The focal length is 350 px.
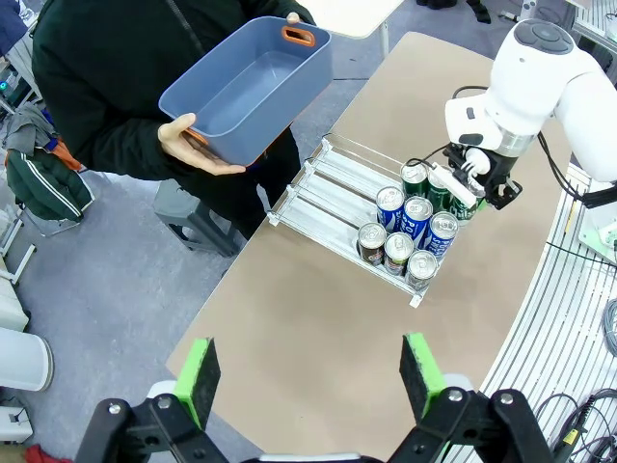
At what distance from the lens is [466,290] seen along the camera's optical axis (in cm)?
65.8

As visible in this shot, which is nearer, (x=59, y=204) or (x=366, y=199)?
(x=366, y=199)

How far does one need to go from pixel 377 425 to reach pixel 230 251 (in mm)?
1273

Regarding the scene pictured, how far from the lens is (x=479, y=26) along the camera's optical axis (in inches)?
83.29

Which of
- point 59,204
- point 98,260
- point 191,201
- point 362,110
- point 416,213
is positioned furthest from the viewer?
point 98,260

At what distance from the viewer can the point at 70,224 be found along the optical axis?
2065 mm

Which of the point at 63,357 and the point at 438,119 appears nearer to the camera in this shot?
the point at 438,119

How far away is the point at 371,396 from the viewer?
620 mm

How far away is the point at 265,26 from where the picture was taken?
0.576 meters

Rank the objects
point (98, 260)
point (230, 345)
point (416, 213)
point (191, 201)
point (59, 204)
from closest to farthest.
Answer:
point (416, 213) < point (230, 345) < point (191, 201) < point (59, 204) < point (98, 260)

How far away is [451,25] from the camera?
7.059 feet

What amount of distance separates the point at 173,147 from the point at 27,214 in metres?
2.749

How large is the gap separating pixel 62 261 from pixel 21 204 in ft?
2.674

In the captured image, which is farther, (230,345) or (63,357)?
(63,357)

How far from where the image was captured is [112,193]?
82.46 inches

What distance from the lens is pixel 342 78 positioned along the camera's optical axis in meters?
2.101

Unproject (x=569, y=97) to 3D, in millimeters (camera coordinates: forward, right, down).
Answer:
(284, 285, -150)

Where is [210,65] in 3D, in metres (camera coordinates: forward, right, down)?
(0.548, -0.176, -0.299)

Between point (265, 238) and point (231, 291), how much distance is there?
142 mm

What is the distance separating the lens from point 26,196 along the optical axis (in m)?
1.559

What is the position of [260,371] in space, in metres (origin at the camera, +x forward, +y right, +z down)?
(0.677, -0.103, 0.286)

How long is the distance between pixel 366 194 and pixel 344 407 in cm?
45.8

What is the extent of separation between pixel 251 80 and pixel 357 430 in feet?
2.325
